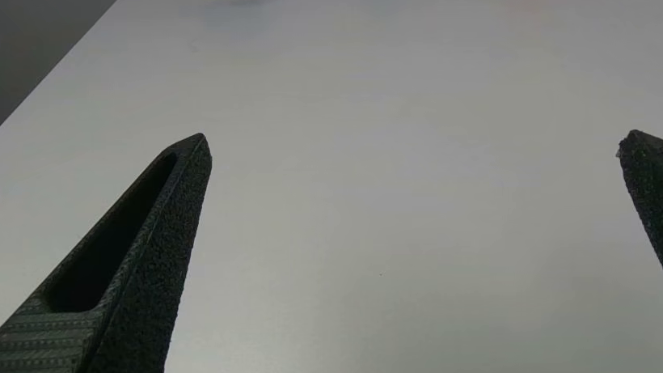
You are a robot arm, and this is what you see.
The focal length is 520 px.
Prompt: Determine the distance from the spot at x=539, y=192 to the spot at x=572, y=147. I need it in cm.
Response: 4.6

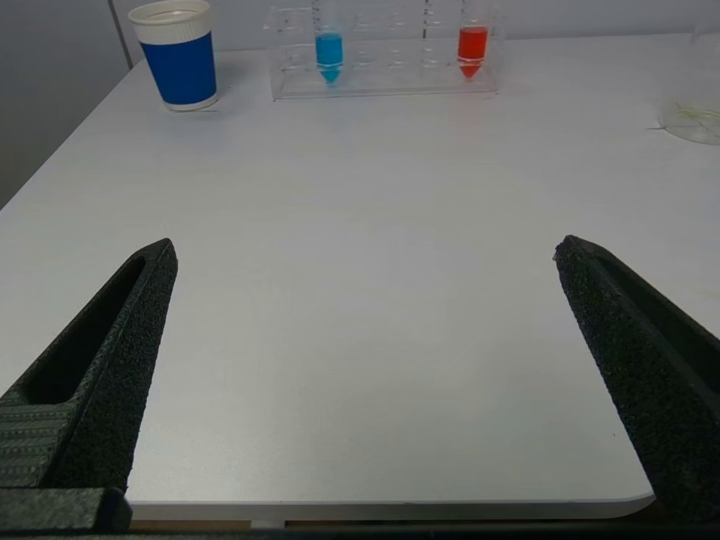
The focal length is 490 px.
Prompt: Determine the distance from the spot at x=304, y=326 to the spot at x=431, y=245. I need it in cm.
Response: 10.7

